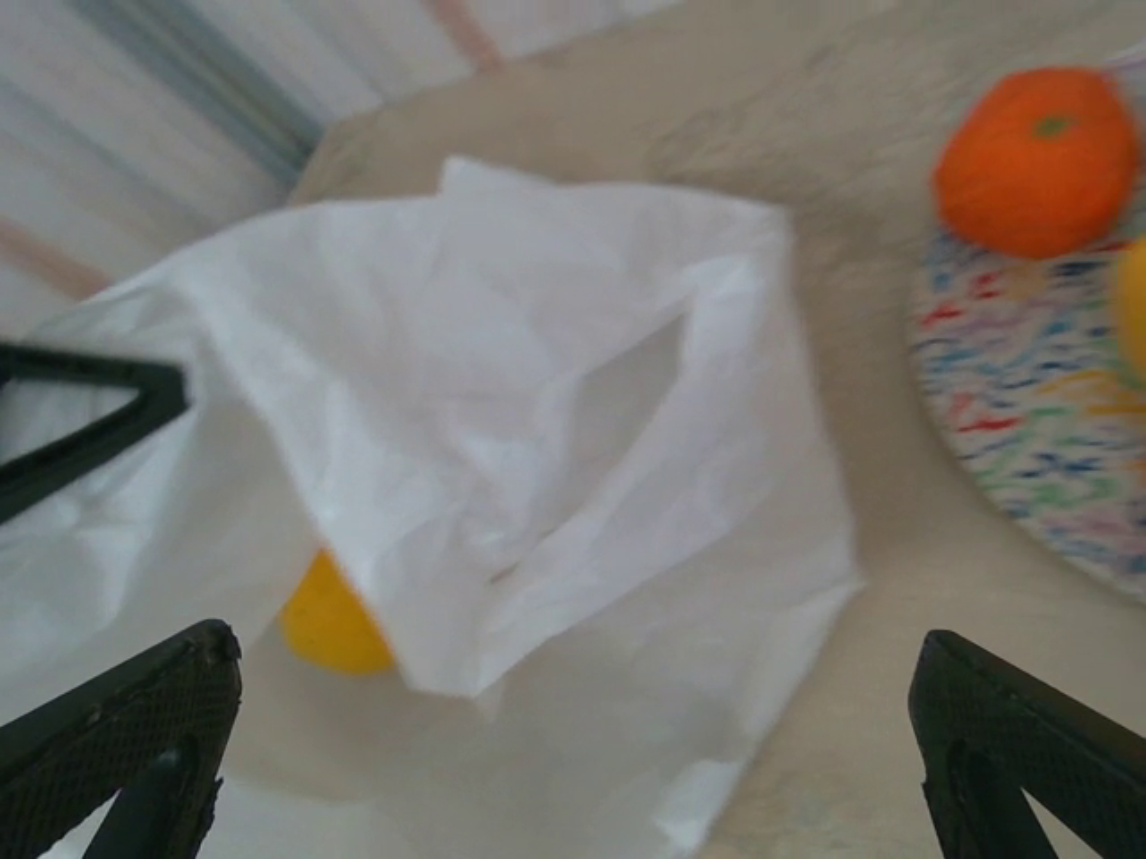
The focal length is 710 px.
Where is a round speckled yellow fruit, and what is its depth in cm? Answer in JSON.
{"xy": [1128, 303], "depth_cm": 21.3}
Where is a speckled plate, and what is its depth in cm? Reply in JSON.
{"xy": [1035, 403], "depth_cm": 25.6}
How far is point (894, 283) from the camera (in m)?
0.314
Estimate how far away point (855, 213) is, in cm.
34.2
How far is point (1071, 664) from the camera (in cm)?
22.2
